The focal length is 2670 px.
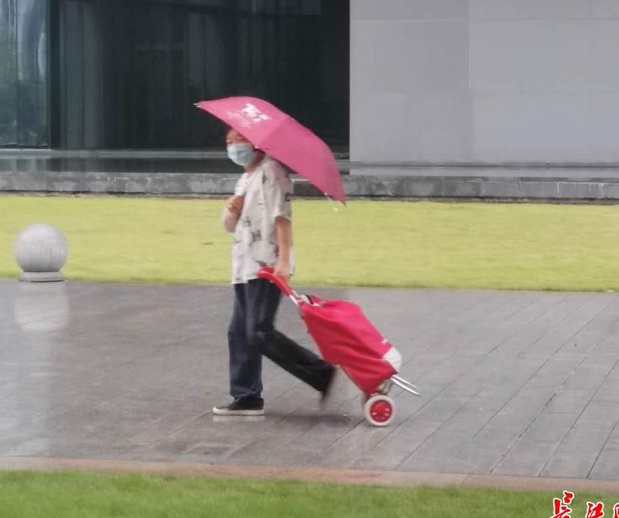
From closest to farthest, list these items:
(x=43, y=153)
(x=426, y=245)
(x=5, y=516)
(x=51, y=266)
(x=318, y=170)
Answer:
1. (x=5, y=516)
2. (x=318, y=170)
3. (x=51, y=266)
4. (x=426, y=245)
5. (x=43, y=153)

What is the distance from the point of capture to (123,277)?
28.1 meters

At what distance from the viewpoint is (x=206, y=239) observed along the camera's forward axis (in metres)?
34.9

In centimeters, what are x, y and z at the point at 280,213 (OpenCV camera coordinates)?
(-16, -25, 1465)

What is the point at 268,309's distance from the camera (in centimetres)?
1486

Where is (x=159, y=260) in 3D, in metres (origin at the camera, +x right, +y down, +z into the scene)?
(-1.73, 0.01, 30.88)

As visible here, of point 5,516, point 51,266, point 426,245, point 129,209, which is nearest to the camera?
point 5,516

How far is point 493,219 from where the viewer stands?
39.3m

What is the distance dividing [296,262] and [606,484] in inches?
712

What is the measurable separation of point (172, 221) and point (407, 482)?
27.0 m

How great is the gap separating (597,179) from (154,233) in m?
11.9

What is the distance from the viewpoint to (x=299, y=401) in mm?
16340

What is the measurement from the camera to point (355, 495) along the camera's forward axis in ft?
38.5

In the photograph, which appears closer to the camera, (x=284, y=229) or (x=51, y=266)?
(x=284, y=229)

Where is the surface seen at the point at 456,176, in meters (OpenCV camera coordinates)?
(2.65, -1.49, 48.29)

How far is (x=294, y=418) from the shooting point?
15407 mm

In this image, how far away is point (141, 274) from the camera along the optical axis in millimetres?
28436

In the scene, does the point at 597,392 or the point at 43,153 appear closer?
the point at 597,392

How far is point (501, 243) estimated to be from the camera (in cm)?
3376

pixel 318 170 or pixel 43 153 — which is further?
pixel 43 153

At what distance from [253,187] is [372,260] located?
1588 cm

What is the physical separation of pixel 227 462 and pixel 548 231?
76.5ft

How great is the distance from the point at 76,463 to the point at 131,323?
351 inches
